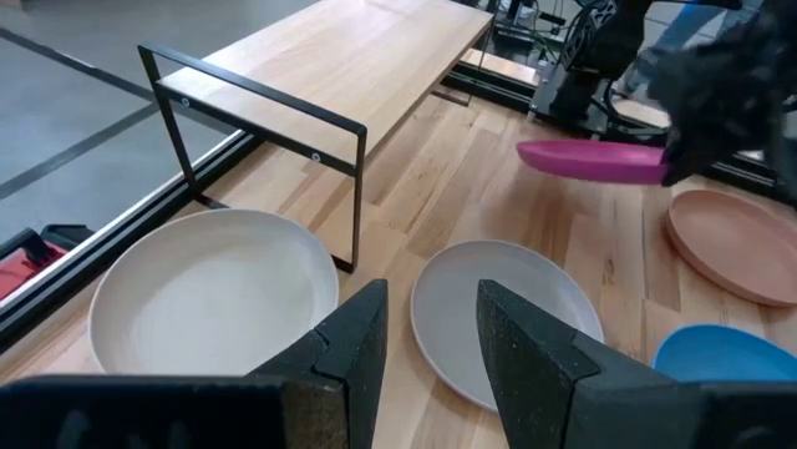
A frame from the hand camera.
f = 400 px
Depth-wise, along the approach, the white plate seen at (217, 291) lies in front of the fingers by 9 in.
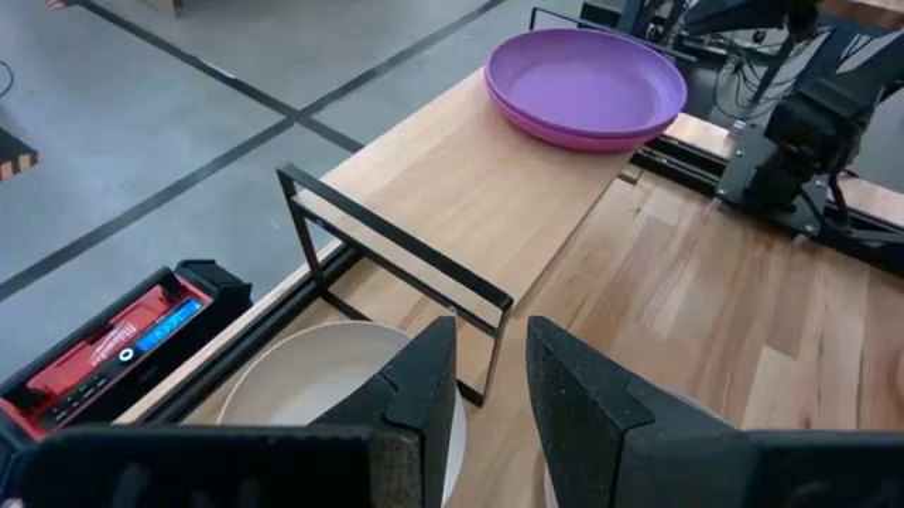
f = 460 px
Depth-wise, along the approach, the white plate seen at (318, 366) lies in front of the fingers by 10 in.
